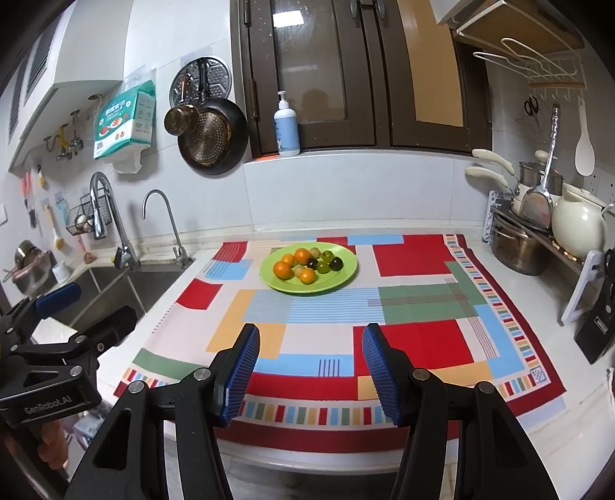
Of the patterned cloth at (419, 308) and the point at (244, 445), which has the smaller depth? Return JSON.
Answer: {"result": "point at (244, 445)"}
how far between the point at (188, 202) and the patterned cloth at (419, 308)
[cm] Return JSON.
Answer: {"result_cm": 70.3}
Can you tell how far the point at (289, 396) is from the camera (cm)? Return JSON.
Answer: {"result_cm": 27.4}
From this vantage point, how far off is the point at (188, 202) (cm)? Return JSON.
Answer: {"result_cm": 66.5}
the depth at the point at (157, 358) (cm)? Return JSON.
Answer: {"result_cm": 32.7}
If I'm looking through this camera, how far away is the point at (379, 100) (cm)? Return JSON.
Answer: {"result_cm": 52.1}
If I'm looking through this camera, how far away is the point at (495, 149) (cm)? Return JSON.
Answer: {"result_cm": 50.6}
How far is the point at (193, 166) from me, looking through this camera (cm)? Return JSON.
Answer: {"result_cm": 57.5}
